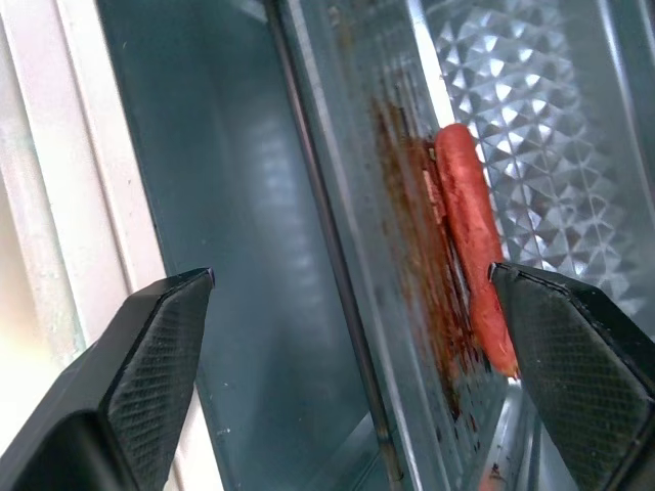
Length of the straight line joining the spot at [522, 356] and the spot at [63, 241]? Give it in cm. Answer in JSON.
=> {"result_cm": 10.6}
Between the spot at [538, 315] and the spot at [607, 166], how far is it? Give it in cm. Answer in JSON.
=> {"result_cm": 17.2}
distance camera the spot at [538, 315]
Give it in cm. Answer in JSON.
=> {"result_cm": 8.2}
distance camera the spot at [522, 356]
Give it in cm. Answer in JSON.
=> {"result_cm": 9.1}
Depth difference? the spot at [607, 166] vs. the spot at [128, 463]. Give it in cm. Answer in JSON.
=> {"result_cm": 14.7}
